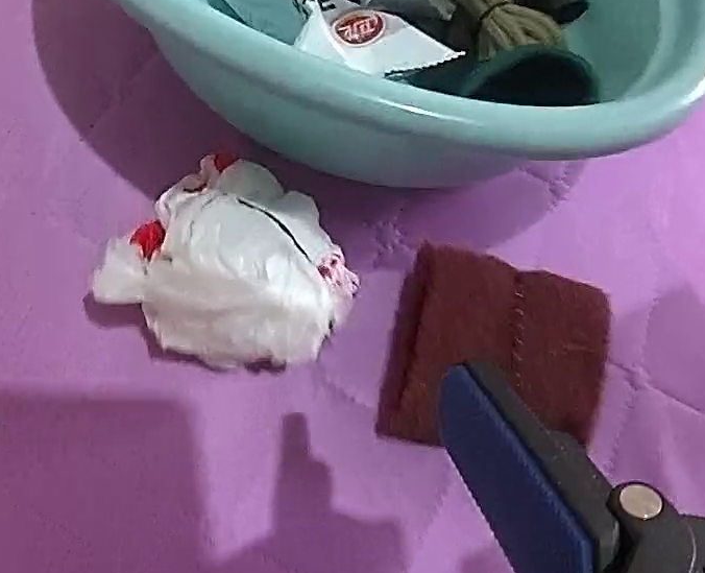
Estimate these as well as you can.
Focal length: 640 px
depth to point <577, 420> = 0.203 m.
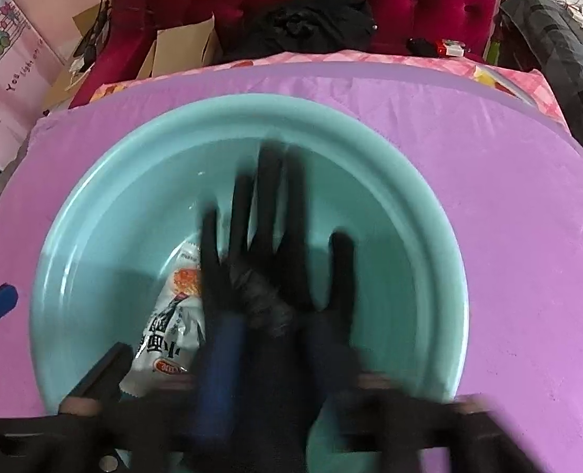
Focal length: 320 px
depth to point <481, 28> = 0.737 m.
